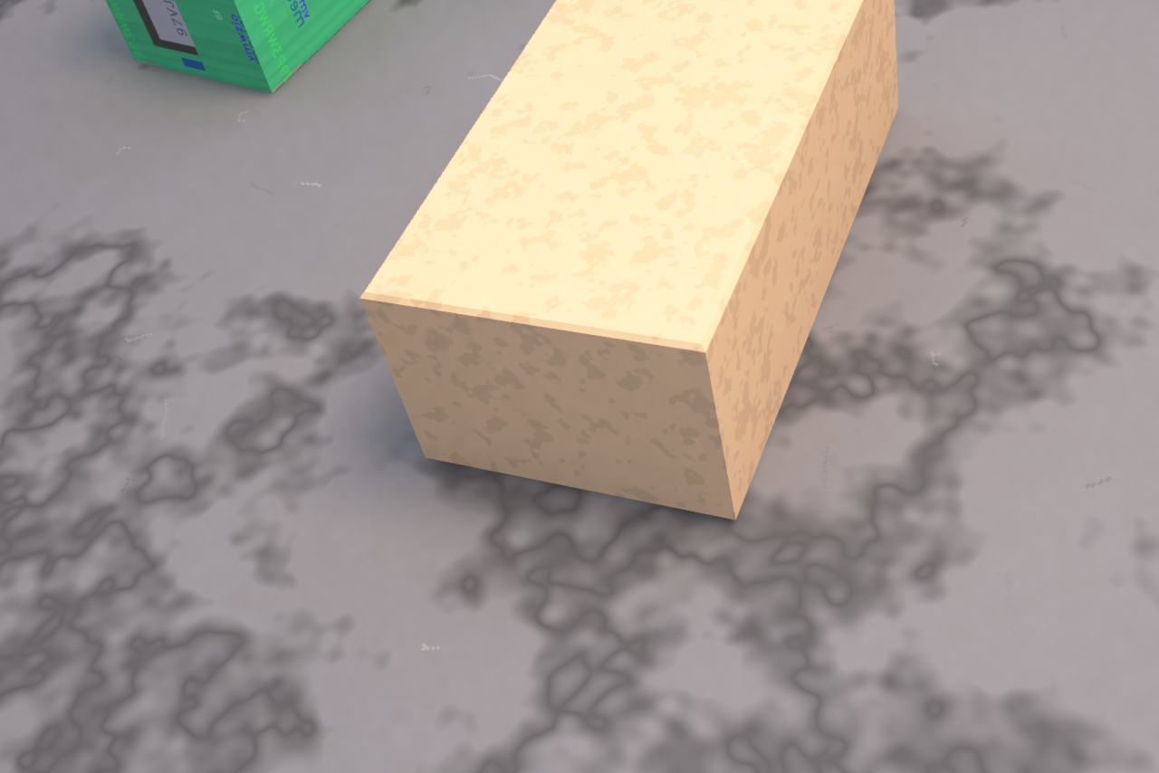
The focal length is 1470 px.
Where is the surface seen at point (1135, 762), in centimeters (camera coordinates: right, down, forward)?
(7.6, 5.2, 20.3)

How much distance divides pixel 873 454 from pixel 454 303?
2.96 inches

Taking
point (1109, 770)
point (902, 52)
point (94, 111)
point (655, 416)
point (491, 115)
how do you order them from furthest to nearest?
1. point (94, 111)
2. point (902, 52)
3. point (491, 115)
4. point (655, 416)
5. point (1109, 770)

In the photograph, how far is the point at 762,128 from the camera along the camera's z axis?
0.244 metres

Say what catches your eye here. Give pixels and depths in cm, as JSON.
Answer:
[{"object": "box", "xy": [638, 243], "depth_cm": 23.1}]

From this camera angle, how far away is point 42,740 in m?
0.239

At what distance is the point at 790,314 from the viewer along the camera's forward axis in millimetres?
253

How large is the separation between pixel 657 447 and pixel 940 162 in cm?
9.9

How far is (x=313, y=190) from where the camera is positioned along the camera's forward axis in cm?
32.6

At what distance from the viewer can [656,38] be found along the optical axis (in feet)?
0.878

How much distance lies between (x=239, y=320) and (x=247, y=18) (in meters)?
0.082

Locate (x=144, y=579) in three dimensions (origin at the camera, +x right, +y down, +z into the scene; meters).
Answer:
(-0.076, 0.034, 0.259)

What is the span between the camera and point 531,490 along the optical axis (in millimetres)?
256

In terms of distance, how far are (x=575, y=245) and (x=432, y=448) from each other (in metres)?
0.050

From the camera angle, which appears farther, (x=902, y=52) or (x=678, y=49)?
(x=902, y=52)

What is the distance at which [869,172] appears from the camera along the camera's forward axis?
0.292m

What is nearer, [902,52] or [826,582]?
[826,582]

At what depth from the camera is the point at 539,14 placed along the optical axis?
35.7cm
